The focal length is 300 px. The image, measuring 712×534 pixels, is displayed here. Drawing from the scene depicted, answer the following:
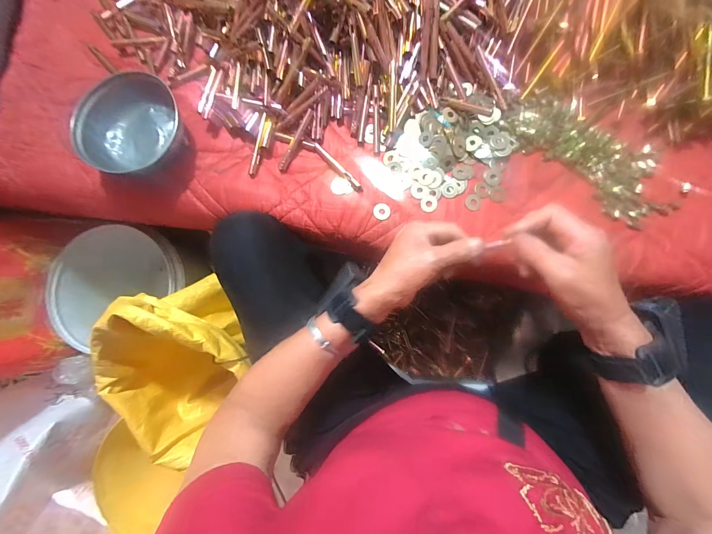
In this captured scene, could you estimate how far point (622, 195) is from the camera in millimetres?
384

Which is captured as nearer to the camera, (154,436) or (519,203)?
(519,203)

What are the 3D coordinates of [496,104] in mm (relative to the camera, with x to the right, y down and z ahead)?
(191, -220, 410)

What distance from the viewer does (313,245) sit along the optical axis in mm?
431

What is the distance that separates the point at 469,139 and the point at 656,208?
250 mm

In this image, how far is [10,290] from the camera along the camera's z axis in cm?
58.5

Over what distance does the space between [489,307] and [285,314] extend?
21.66 inches

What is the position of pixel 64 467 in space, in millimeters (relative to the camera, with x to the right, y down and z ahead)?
(-675, 465, 701)

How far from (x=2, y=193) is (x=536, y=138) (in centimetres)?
84.1

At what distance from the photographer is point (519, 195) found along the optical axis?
40.2 cm

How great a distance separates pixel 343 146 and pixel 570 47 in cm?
32.1

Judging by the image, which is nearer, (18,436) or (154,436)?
(154,436)

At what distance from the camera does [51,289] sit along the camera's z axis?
64.4 centimetres

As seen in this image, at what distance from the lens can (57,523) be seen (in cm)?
90.6

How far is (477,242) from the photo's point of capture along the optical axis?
310 mm

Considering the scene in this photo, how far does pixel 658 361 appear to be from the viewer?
260 mm

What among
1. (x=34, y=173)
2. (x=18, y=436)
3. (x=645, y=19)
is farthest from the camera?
(x=18, y=436)

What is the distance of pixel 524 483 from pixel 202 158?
0.523 m

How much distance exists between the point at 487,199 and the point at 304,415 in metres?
0.372

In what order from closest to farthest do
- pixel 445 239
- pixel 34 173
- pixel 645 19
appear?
pixel 445 239
pixel 645 19
pixel 34 173

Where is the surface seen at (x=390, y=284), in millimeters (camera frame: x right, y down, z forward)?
(34, 17, 301)

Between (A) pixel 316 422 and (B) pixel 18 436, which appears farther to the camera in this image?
(B) pixel 18 436

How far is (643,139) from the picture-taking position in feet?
1.308
